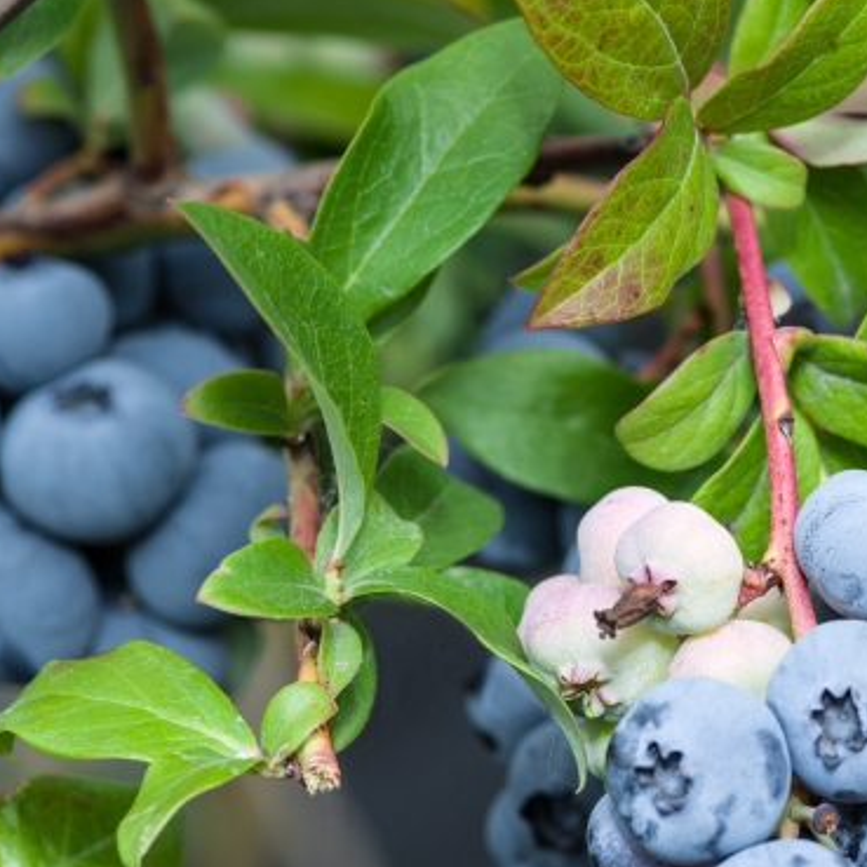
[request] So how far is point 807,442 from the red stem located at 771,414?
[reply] 0.8 cm.
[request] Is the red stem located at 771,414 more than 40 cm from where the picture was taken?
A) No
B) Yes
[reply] A
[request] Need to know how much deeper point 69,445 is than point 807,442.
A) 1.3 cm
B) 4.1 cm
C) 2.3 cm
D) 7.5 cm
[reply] B
